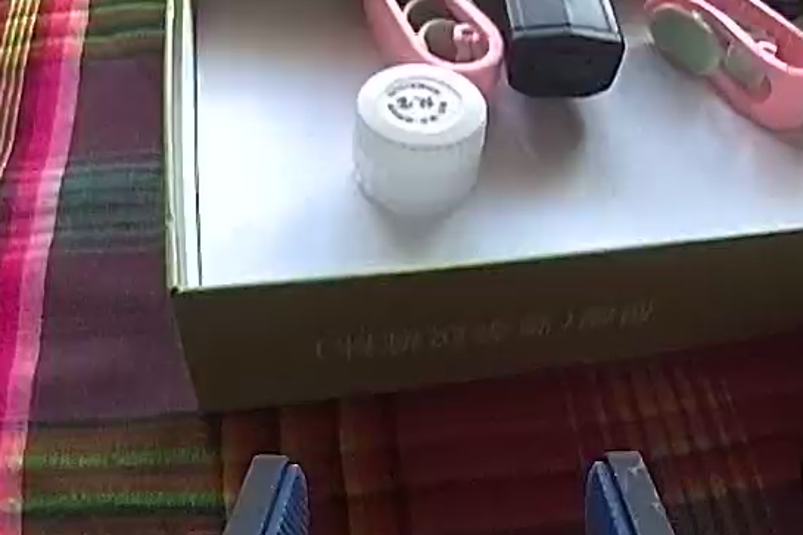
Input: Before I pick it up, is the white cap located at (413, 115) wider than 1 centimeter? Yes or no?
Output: Yes.
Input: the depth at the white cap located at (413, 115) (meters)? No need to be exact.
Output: Approximately 0.18 meters.
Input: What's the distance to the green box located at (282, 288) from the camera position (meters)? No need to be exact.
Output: Approximately 0.13 meters.
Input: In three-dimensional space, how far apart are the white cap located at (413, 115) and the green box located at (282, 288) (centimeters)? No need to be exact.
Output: Approximately 6 centimeters.
